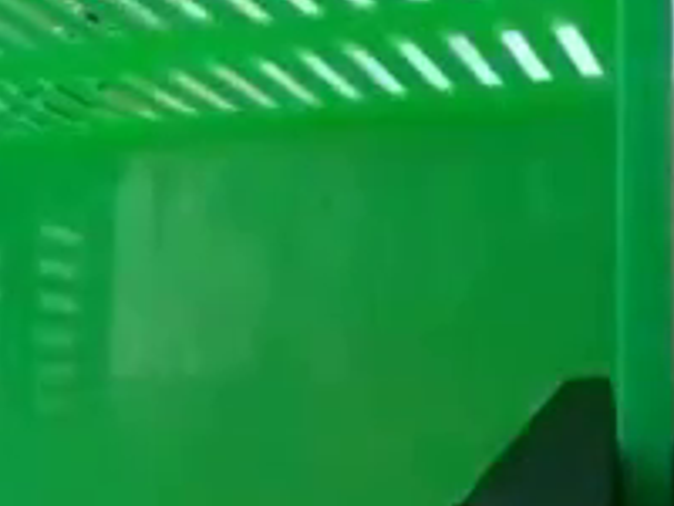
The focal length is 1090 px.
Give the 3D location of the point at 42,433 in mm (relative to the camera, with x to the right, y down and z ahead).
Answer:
(-47, 30, 191)

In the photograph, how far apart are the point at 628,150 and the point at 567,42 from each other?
52 mm

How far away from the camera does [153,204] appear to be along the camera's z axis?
7.42 inches

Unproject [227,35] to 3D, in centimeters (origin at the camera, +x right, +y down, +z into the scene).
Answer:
(-1.4, -3.0, 15.4)

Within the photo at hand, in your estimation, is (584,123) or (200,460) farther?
(200,460)

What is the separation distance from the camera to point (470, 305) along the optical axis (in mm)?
159

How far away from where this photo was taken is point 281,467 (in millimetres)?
169

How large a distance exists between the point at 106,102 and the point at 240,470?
2.41 inches

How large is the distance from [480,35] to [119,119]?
6.8cm

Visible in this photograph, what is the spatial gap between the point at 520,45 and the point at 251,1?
35 mm

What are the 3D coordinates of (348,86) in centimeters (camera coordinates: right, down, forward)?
(0.2, -2.5, 16.3)

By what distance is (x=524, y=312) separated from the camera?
0.507ft

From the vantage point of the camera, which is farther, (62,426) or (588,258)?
(62,426)

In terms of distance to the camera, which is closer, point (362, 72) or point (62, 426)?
point (362, 72)

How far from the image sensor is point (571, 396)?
96 mm

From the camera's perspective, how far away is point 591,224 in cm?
15.1

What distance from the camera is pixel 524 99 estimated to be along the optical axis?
15.7 centimetres

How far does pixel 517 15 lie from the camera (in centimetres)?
13.8

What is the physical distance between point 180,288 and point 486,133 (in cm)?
5.6

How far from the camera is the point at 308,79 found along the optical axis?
6.39 inches

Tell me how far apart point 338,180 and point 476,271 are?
0.092 feet
